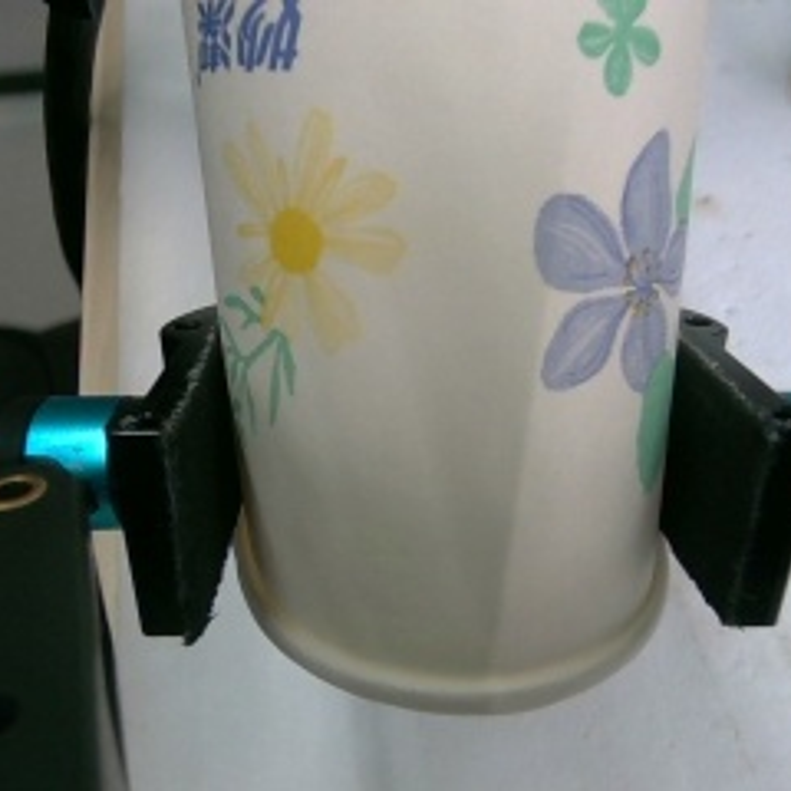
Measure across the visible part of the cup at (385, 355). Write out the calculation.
Real size ≈ 5.2 cm
Edge pixels: (225, 355), (673, 355)
Size in pixels = 673 - 225 = 448 px
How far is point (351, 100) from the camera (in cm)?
6.8
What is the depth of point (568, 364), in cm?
7.4
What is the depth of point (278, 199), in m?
0.074
